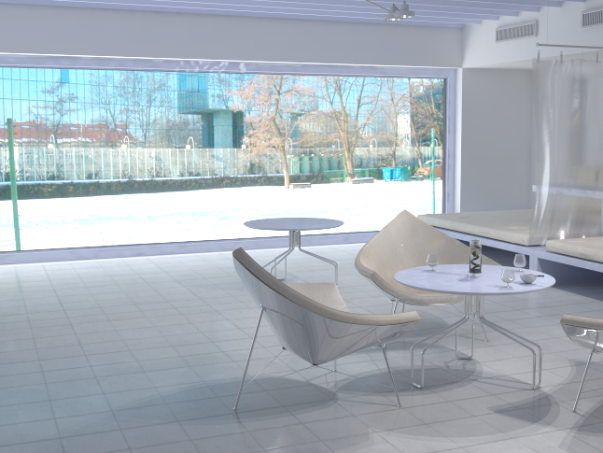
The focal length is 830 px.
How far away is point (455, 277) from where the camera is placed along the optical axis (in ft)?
13.9

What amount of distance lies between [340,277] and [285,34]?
2938 mm

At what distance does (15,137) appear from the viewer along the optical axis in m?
9.59

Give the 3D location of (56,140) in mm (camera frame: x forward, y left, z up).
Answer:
(9756, 2842, 998)

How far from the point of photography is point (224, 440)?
11.5 ft

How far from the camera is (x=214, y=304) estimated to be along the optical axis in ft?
20.4

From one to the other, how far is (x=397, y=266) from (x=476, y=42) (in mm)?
4733

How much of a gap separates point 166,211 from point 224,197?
75cm

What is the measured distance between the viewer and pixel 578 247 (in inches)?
247

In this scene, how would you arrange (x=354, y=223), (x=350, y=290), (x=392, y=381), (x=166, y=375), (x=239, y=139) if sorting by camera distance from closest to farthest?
1. (x=392, y=381)
2. (x=166, y=375)
3. (x=350, y=290)
4. (x=239, y=139)
5. (x=354, y=223)

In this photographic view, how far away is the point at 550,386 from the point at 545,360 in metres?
0.49

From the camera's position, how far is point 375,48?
9.13 meters

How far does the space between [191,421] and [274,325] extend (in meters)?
0.57

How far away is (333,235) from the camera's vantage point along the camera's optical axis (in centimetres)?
934

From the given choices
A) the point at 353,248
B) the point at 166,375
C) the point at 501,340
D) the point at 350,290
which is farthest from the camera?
the point at 353,248

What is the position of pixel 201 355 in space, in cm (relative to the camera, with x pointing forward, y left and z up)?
(481, 58, -74)

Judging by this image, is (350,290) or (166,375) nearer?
(166,375)

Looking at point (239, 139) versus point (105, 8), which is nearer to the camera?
point (105, 8)

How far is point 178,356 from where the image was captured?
4.80 meters

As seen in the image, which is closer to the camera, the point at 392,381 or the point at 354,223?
the point at 392,381

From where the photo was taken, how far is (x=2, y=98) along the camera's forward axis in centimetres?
950

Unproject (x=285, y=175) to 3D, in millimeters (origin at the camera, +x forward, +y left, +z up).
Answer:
(10797, 210, 668)

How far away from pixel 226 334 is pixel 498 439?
2.26m
